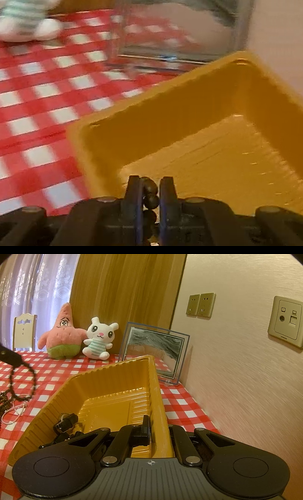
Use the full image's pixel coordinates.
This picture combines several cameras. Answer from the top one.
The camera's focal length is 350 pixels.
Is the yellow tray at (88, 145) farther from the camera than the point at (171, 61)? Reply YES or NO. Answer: NO
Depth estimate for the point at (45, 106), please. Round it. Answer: 41 cm
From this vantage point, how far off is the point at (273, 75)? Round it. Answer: 33 cm
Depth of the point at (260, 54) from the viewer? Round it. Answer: 55 cm
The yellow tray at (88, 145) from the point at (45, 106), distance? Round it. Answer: 13 cm
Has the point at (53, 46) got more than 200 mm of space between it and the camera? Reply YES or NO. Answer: YES
